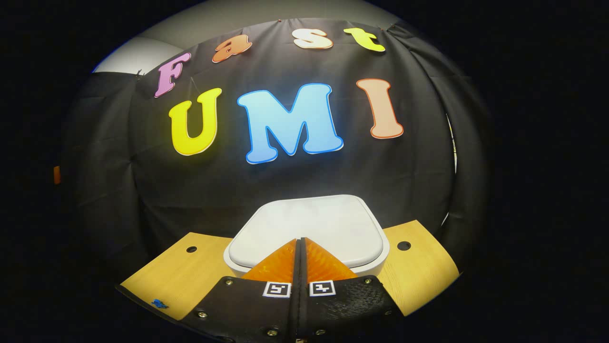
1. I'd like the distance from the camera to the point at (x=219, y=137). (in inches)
19.5
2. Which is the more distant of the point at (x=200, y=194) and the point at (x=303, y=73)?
point at (x=200, y=194)
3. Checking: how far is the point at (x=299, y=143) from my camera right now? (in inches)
19.0
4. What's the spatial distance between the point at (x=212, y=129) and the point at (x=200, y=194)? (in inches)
11.8
